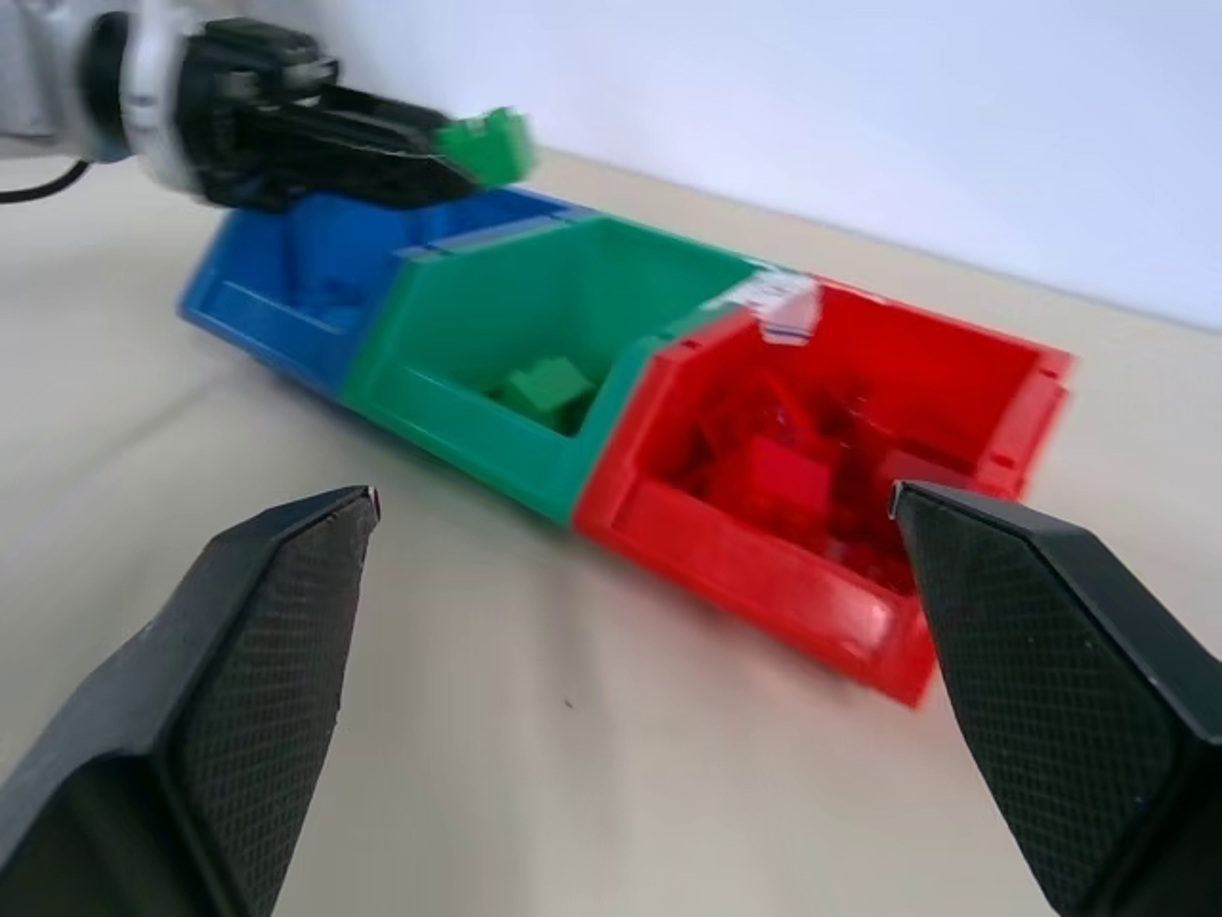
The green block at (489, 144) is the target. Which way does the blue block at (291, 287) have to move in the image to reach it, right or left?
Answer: right
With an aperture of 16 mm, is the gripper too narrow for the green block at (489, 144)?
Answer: yes
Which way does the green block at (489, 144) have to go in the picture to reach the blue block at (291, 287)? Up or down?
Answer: down
